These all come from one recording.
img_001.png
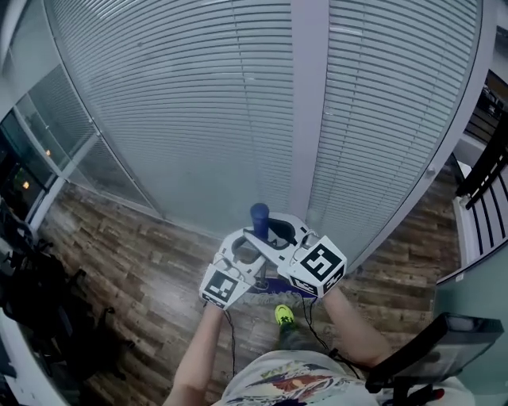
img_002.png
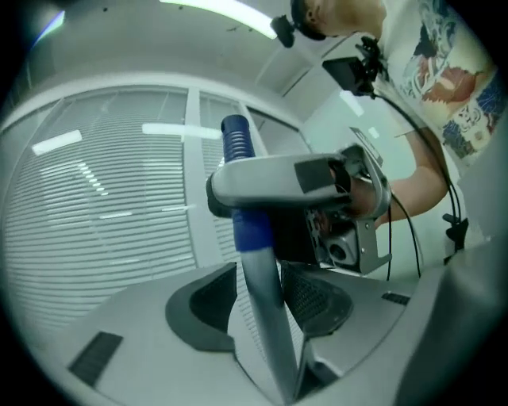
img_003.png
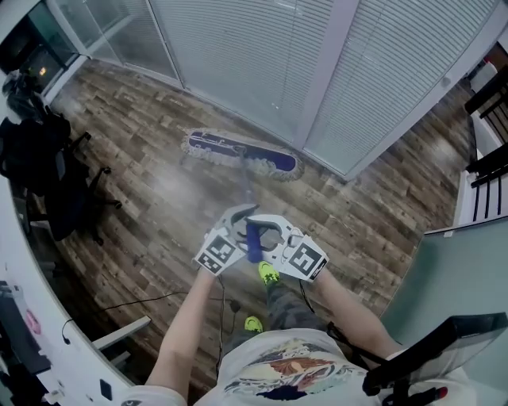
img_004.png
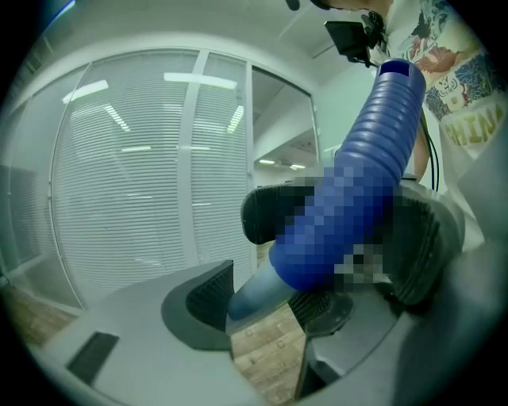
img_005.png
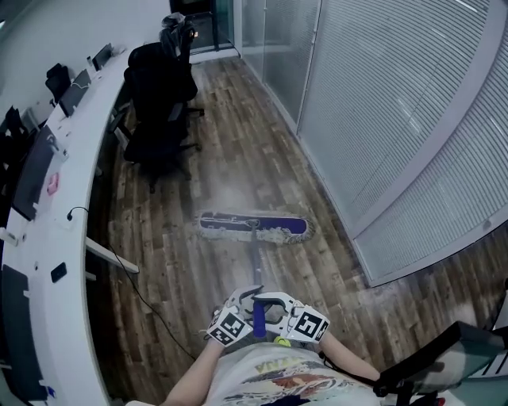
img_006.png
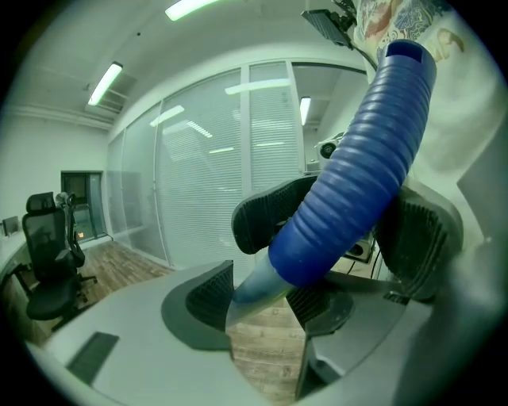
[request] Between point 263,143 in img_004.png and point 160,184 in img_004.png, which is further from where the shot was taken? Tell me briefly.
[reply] The farther one is point 263,143 in img_004.png.
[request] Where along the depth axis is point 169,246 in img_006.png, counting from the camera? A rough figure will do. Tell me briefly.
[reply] I'd say 131 centimeters.
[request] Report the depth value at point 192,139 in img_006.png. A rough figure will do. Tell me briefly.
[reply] Looks like 108 centimeters.
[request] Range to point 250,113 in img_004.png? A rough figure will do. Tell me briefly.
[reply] 86 centimeters from the camera.
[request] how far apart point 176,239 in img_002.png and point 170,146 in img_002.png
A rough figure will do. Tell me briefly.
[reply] About 42 centimeters.
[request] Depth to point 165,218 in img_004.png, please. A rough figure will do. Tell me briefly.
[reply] 64 centimeters, roughly.
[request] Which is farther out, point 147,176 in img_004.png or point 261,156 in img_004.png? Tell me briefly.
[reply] I think point 261,156 in img_004.png.
